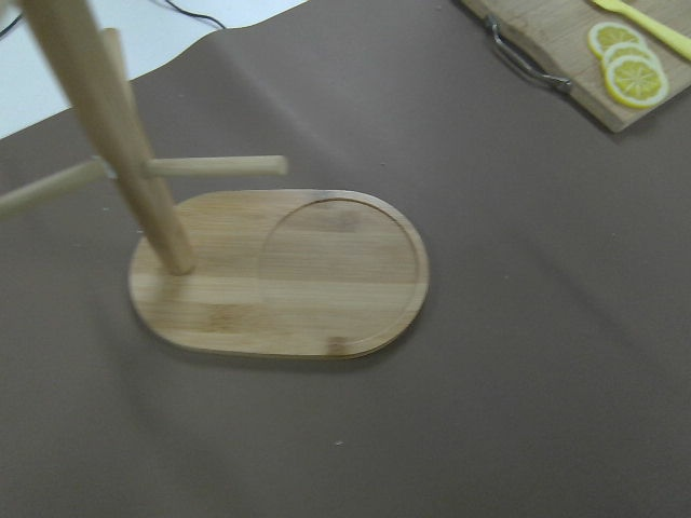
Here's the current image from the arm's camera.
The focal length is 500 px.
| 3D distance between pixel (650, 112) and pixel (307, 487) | 452mm |
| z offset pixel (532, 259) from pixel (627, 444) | 61mm |
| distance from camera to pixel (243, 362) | 350mm |
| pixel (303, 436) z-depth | 329mm |
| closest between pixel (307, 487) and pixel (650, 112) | pixel (307, 487) |
